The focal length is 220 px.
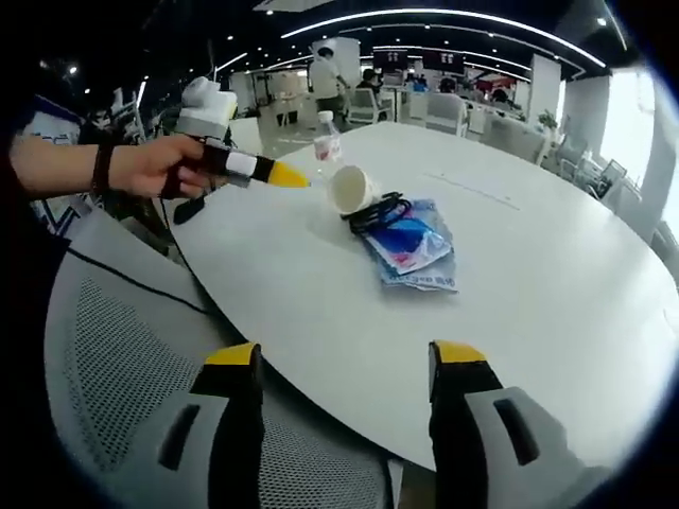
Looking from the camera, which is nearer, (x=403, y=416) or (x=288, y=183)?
(x=403, y=416)

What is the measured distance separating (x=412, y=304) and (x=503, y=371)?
155 mm

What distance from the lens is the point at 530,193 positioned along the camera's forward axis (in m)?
0.499

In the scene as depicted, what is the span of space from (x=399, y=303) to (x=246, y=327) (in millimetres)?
202

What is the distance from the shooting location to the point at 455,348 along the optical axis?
0.305 feet

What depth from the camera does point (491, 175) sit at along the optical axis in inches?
22.41

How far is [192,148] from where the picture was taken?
0.625 feet

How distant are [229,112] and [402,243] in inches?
11.45

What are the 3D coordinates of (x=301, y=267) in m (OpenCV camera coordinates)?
(-0.064, 0.028, 0.336)

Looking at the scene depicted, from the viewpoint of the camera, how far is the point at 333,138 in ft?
1.503

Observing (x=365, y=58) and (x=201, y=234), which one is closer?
(x=201, y=234)

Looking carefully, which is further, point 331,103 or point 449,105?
point 331,103

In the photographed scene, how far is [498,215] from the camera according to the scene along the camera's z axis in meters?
0.414

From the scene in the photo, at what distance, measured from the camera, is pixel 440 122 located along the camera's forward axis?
6.858 ft

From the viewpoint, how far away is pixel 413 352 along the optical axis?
22.8cm

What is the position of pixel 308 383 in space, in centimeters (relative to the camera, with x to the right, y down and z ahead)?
(-3.8, 14.4, 20.8)

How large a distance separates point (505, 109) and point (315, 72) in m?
4.268

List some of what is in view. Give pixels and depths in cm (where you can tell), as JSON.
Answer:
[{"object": "chair", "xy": [106, 350]}, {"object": "cup", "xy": [350, 189], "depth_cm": 33.8}, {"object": "bottle", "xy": [327, 143], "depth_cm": 45.9}, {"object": "cord", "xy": [384, 210]}, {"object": "counter", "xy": [552, 308]}, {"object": "packet", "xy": [412, 250], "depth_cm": 30.7}]
